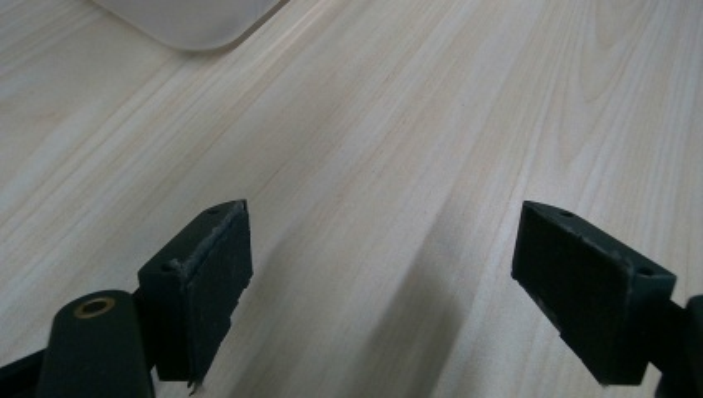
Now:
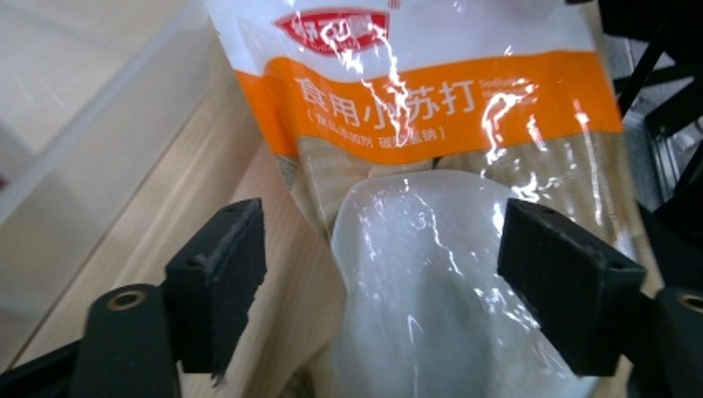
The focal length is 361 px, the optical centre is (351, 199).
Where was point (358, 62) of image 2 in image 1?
out of view
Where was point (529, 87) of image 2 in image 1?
out of view
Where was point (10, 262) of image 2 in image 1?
out of view
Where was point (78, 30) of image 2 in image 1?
out of view
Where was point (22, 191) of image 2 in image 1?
out of view
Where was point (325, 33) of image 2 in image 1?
out of view
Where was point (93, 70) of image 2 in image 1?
out of view
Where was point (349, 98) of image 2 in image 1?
out of view
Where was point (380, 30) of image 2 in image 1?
out of view
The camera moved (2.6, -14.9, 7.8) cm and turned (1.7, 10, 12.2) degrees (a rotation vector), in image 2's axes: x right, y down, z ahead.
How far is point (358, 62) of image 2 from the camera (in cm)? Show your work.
Same point in image 1: out of view, so can't triangulate
Depth ~ 13.6 cm
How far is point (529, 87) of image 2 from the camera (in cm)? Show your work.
Same point in image 1: out of view, so can't triangulate
Depth ~ 13.2 cm
